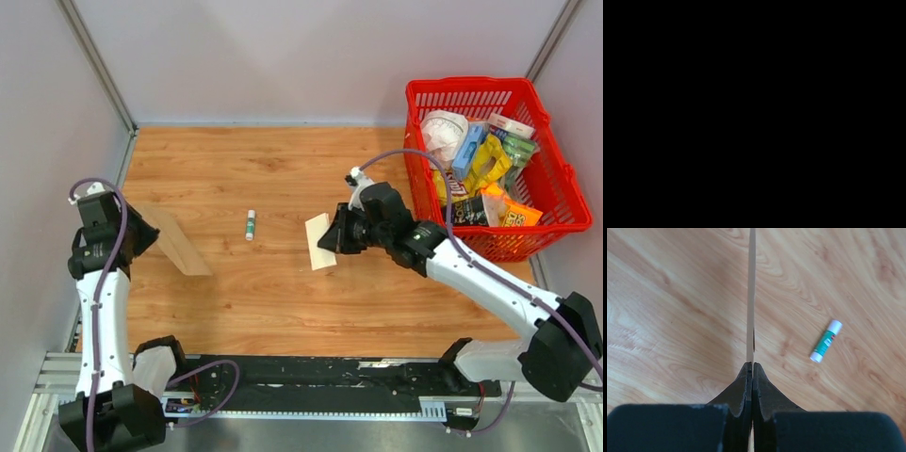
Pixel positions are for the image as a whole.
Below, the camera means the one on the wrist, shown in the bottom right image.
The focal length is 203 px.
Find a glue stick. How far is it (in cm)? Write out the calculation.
Position in the image: (826, 341)
Endpoints: (813, 361), (838, 320)
Apparent span = √((838 − 813)² + (361 − 320)²) = 48 px
Real span ≈ 8.8 cm
Depth = focal length × real span / apparent span = 203 × 8.8 / 48 = 37.2 cm
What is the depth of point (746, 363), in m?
0.14
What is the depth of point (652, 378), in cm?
26.9
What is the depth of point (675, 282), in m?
0.27
